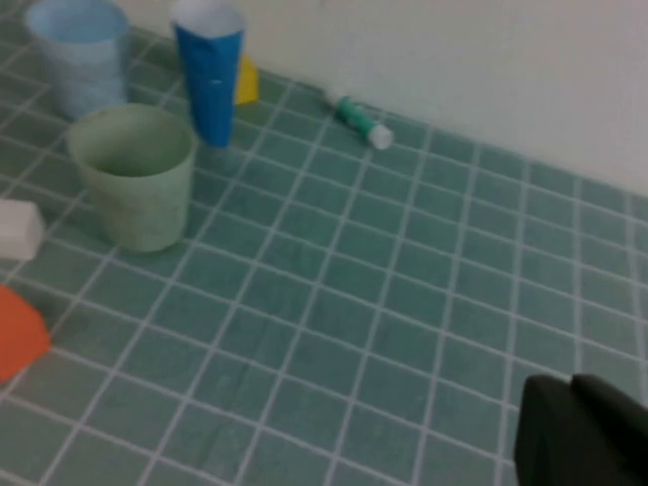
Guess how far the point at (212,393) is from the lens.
Depth: 38.7 cm.
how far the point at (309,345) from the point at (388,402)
About 6.5 cm.
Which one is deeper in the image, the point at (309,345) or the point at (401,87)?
the point at (401,87)
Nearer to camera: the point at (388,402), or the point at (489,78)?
The point at (388,402) is closer.
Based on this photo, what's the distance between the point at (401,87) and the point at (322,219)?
Straight line: 18.8 cm.
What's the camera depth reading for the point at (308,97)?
I'd estimate 62.1 cm.
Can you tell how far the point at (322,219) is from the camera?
I'd estimate 50.8 cm.
